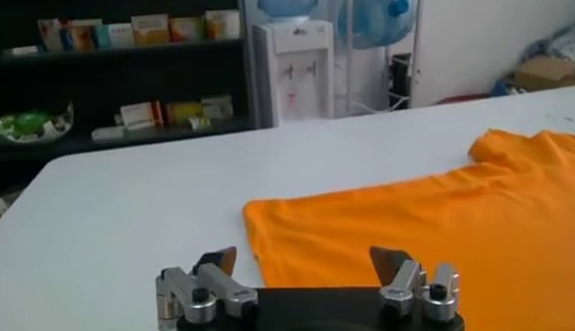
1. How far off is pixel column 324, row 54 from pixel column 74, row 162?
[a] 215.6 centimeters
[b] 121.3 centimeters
b
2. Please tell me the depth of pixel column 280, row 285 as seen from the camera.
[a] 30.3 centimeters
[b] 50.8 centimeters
a
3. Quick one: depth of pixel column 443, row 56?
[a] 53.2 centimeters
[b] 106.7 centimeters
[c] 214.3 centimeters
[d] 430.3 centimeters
c
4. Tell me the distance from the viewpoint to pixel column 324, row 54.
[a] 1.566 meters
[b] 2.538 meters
a
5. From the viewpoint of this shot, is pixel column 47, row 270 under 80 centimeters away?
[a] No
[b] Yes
b
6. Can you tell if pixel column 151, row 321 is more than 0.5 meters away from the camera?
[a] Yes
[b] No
b
